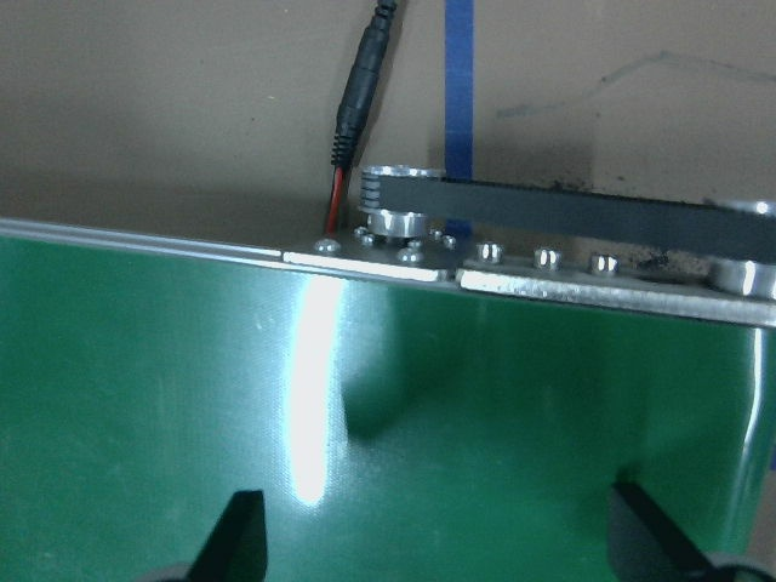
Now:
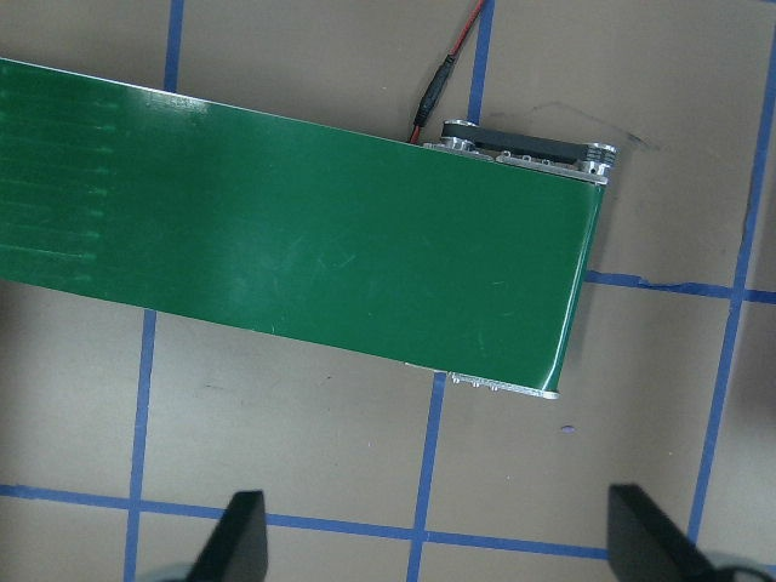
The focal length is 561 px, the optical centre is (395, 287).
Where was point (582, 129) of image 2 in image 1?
[744, 108]
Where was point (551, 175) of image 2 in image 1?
[618, 303]
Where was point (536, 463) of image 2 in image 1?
out of view
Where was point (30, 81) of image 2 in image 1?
out of view
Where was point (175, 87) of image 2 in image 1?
out of view
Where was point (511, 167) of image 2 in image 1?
[500, 291]
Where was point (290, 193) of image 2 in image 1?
[62, 371]
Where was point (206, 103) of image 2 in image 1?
out of view
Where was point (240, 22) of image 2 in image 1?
[22, 27]
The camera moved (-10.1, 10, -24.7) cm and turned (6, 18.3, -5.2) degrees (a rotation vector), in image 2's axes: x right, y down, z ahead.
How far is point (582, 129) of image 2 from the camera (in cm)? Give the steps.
Same point in image 1: (744, 108)
Lens distortion: small
Corrected for the turn = (744, 108) rotated by (-6, -18.3, 5.2) degrees = (535, 209)
Parallax in y = 209 - 129 = 80 px
Pixels from centre = 209 - 287 = -78 px
Depth = (focal length · move down - pixels from centre · move ahead) / parallax = (561 · 10 - (-78) · (-24.7)) / 80 = (5610 - 1926.6) / 80 = 3683.4 / 80 = 46.0 cm
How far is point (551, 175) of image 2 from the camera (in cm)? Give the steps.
Same point in image 1: (618, 303)
Lens distortion: small
Corrected for the turn = (618, 303) rotated by (-6, -18.3, 5.2) degrees = (425, 371)
Parallax in y = 371 - 175 = 196 px
Pixels from centre = 371 - 287 = 84 px
Depth = (focal length · move down - pixels from centre · move ahead) / parallax = (561 · 10 - 84 · (-24.7)) / 196 = (5610 - (-2074.8)) / 196 = 7684.8 / 196 = 39.2 cm
